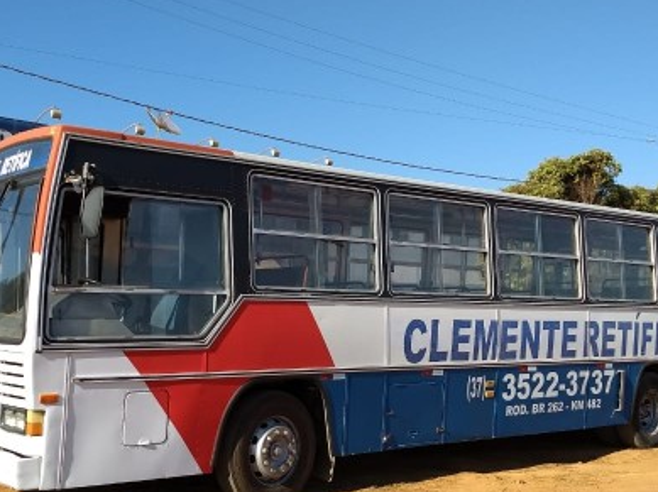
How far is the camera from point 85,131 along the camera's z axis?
20.1 ft

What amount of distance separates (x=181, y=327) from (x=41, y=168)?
1604 millimetres

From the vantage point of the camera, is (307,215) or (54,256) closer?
(54,256)

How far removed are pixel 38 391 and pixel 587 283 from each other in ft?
22.9

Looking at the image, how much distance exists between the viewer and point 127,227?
622cm

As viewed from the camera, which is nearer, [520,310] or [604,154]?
[520,310]

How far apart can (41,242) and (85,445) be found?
4.87 feet

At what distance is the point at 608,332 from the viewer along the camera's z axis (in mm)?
10481

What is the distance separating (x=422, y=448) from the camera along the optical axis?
10490mm

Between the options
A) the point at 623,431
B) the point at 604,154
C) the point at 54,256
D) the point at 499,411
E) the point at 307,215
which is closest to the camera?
the point at 54,256

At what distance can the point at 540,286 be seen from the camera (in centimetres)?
964

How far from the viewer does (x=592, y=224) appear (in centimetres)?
1051

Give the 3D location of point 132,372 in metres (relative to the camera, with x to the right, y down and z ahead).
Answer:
(-1.47, 0.95, 6.08)

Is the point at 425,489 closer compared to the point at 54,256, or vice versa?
the point at 54,256

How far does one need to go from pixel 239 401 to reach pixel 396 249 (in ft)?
7.51

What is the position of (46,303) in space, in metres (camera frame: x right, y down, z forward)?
(-2.00, 0.41, 5.74)

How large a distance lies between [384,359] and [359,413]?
1.92 ft

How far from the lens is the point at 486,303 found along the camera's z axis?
8.89 meters

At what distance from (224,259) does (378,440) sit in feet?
7.73

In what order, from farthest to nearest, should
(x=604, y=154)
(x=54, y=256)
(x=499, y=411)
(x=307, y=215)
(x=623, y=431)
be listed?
(x=604, y=154)
(x=623, y=431)
(x=499, y=411)
(x=307, y=215)
(x=54, y=256)

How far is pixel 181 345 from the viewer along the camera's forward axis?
6393 millimetres

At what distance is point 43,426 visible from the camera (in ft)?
18.3

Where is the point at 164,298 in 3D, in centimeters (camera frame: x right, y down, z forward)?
(-128, 41, 637)
